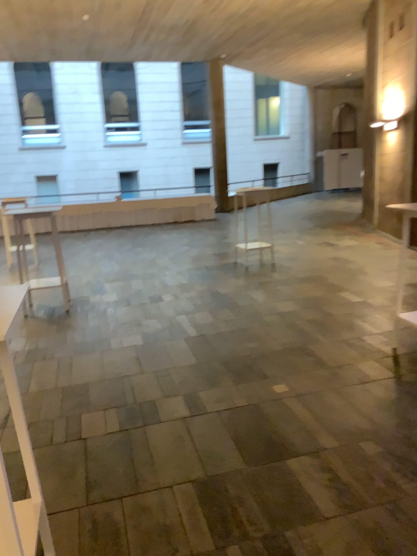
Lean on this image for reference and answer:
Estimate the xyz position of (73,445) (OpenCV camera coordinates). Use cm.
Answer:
(-77, 100, 265)

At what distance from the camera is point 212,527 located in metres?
2.03

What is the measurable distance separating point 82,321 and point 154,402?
189 centimetres

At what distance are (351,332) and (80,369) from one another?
2.36 metres

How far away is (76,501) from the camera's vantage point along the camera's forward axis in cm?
222

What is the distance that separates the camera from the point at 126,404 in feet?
10.2

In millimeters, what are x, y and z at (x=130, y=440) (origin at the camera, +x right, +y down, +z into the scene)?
(-451, 987, 2686)

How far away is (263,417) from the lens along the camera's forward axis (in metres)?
2.88

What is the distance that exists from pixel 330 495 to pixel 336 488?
60 mm

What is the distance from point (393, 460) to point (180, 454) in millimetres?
1129

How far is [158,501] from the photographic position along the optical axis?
2.20 metres

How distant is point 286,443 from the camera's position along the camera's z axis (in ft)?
8.53

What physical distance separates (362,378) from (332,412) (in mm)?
545

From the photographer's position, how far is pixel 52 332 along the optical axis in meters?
4.48

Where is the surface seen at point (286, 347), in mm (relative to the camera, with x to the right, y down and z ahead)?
(670, 641, 3898)

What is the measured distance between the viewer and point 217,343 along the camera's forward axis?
160 inches

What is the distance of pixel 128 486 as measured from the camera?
2311mm
